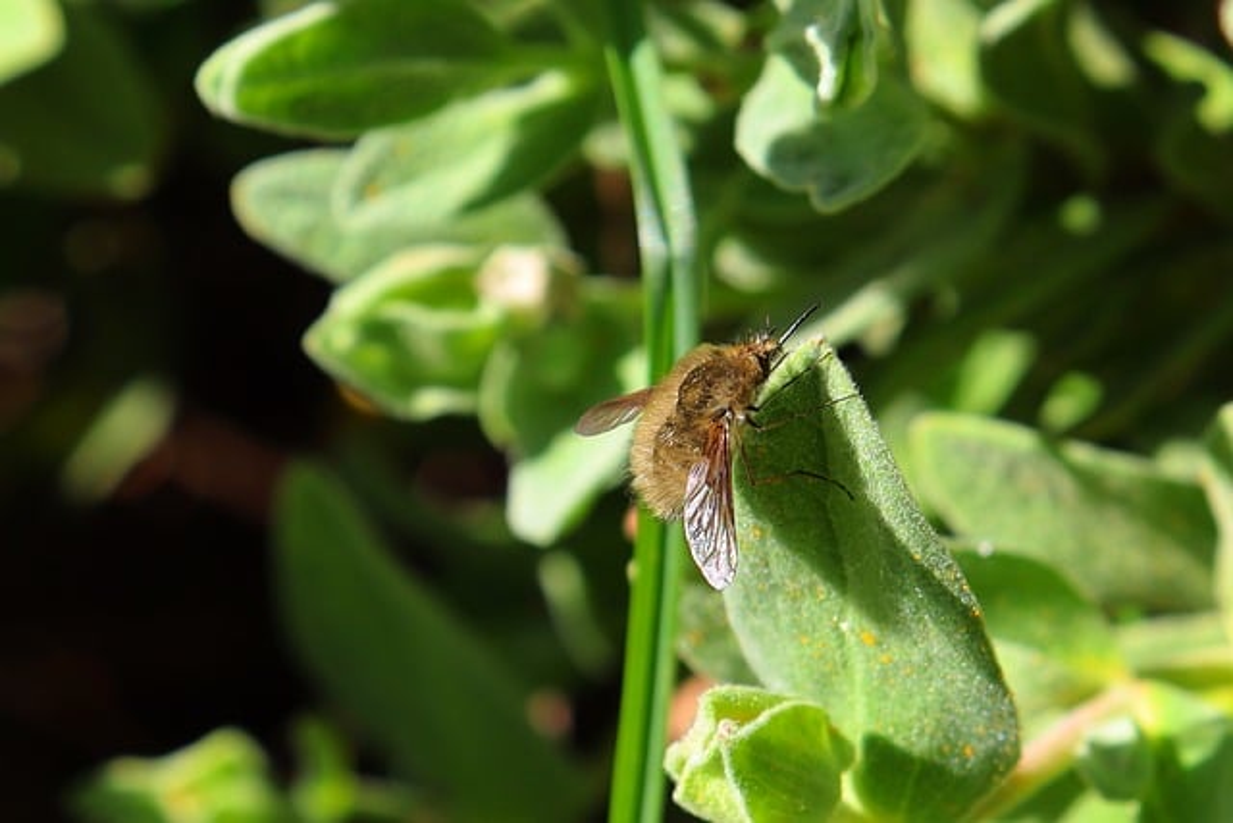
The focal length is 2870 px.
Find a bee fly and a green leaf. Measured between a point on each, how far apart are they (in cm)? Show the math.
Bee fly: pixel (694, 440), depth ≈ 13.1 cm
Green leaf: pixel (363, 245), depth ≈ 16.5 cm
Gap across the image ≈ 2.1 cm
Depth gap = 16.5 − 13.1 = 3.4 cm
Straight-line distance = √(gap across the image² + depth gap²) = √(2.1² + 3.4²) = 4.0 cm
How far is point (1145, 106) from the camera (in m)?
0.163
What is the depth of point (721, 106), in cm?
16.1
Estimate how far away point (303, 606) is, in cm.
18.7
